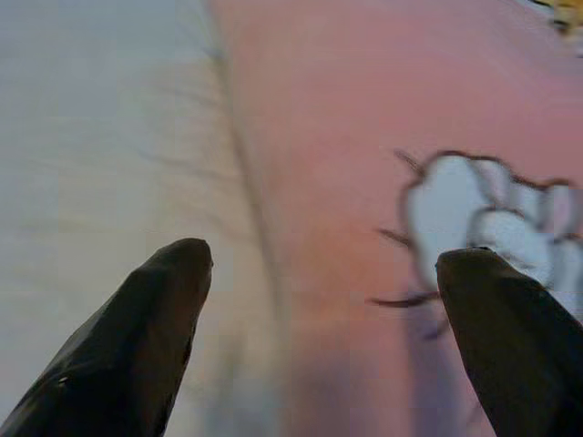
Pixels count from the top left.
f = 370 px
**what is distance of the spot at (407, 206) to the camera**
Depth: 15.8 cm.

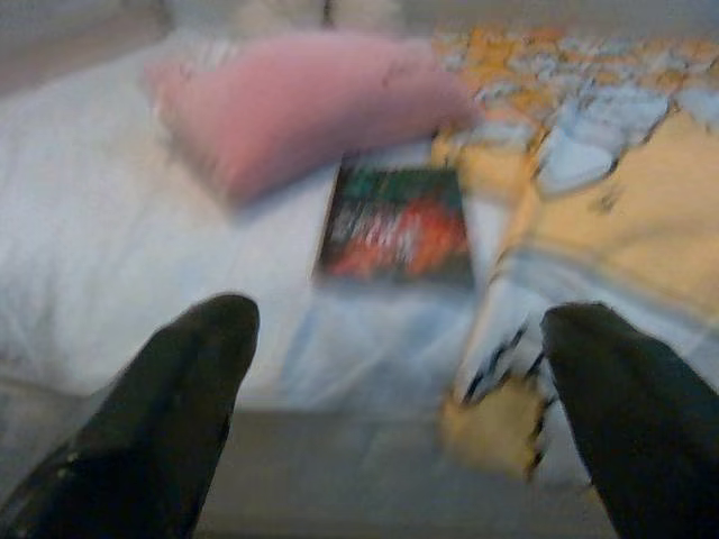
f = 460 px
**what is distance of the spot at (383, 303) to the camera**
Depth: 38.5 cm.

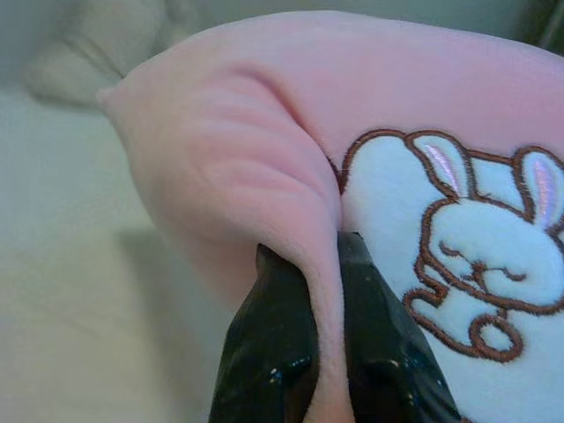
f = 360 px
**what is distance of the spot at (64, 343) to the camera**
Depth: 31.6 cm.

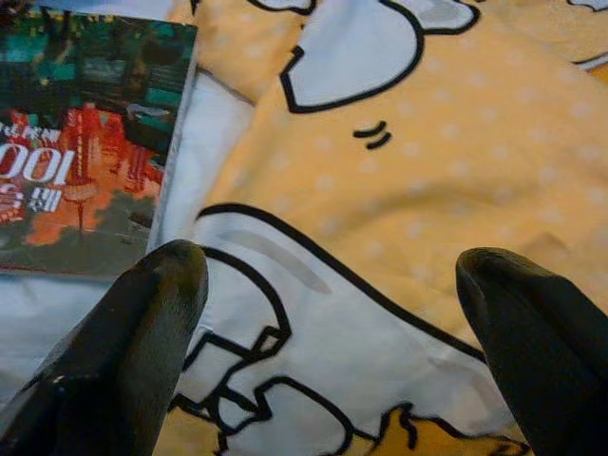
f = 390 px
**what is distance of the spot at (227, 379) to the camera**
Depth: 21.6 cm.

